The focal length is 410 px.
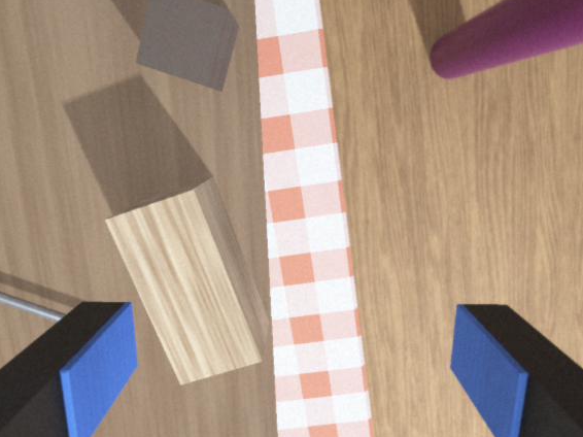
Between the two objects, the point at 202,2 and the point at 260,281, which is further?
the point at 260,281

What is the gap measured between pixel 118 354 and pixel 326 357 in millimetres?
157

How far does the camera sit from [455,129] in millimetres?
892

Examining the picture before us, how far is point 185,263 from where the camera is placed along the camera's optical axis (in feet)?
0.61

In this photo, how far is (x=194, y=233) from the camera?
0.18 m

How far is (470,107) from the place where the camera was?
881 mm

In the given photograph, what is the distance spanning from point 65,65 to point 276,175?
11.7cm

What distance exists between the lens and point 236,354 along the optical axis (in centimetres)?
19.5

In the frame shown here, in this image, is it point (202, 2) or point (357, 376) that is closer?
point (202, 2)

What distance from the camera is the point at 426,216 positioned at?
938 mm

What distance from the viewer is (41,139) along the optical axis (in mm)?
215

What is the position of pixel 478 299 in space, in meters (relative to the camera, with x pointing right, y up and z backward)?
(0.446, -0.193, -0.980)

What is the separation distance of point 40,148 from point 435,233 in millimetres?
866

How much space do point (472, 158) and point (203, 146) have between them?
0.82 m

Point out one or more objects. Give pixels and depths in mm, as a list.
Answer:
- cube [186,37]: 172 mm
- block [193,280]: 187 mm
- screwdriver [6,298]: 225 mm

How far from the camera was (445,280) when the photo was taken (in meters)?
0.97

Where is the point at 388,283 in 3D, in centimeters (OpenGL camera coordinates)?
(23.1, -15.6, -97.8)
